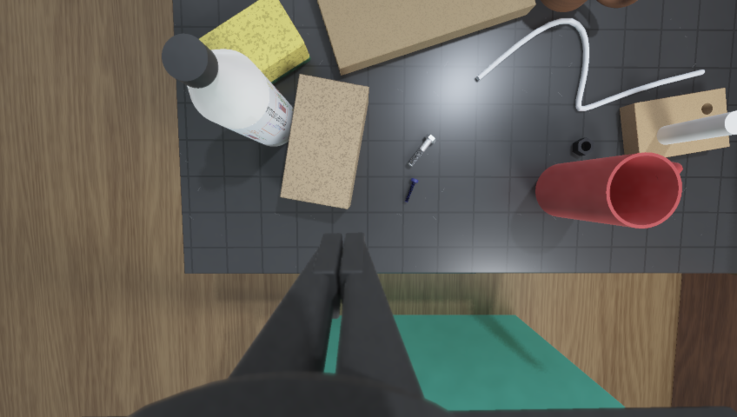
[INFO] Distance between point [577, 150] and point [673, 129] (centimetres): 9.5
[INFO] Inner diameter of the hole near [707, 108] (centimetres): 1.4
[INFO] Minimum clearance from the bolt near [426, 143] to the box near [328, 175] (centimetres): 6.2
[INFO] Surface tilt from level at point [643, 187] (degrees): 90
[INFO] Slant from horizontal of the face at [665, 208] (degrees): 89
